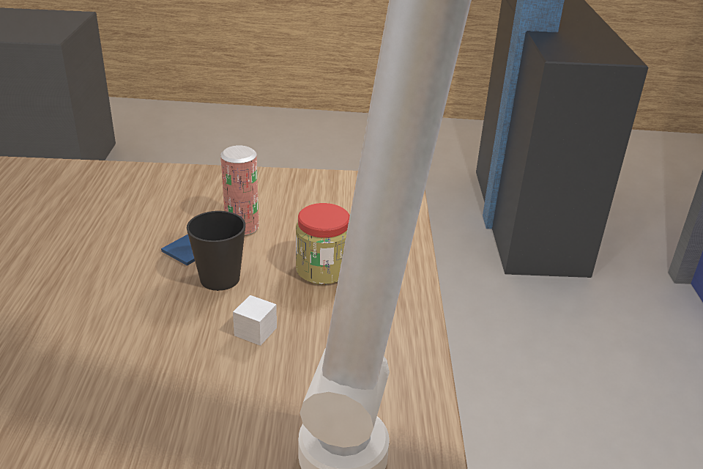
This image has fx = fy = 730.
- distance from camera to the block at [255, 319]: 90 cm.
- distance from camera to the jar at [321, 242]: 99 cm.
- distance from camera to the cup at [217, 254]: 97 cm.
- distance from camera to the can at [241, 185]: 108 cm.
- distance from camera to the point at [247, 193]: 109 cm.
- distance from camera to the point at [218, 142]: 320 cm.
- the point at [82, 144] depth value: 274 cm.
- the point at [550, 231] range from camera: 235 cm.
